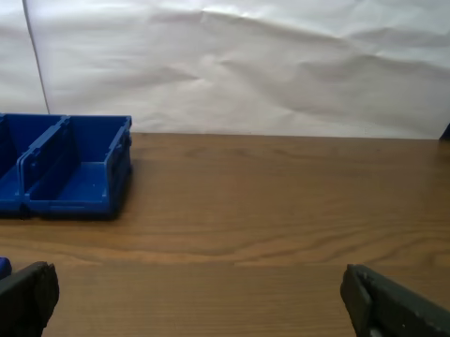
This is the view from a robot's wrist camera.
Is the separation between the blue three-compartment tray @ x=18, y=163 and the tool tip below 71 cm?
Yes
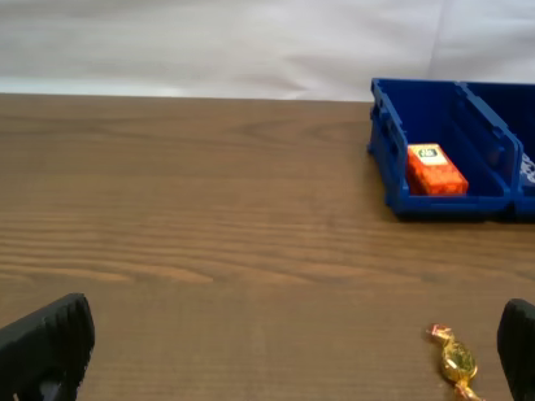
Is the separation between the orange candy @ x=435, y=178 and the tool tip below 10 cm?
No
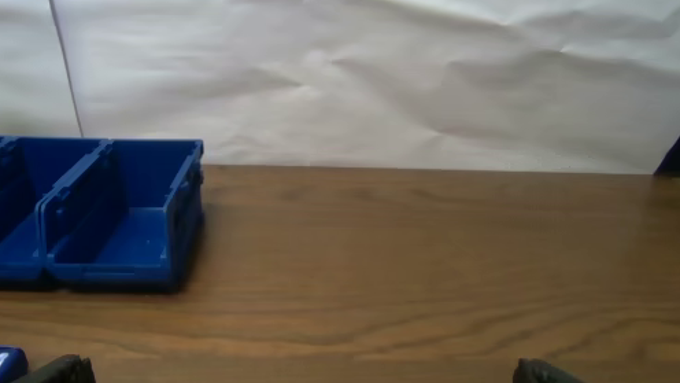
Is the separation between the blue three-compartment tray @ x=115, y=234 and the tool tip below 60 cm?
Yes
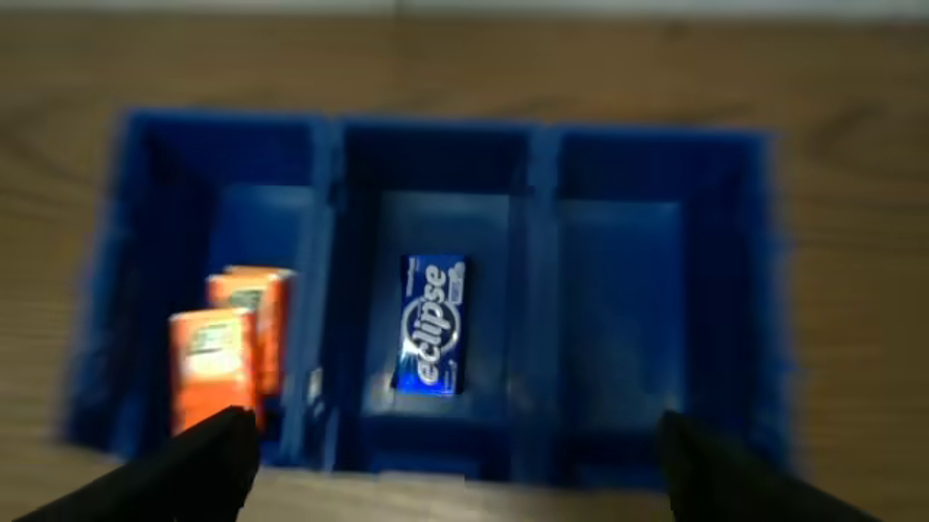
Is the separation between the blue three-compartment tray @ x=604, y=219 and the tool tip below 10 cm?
No
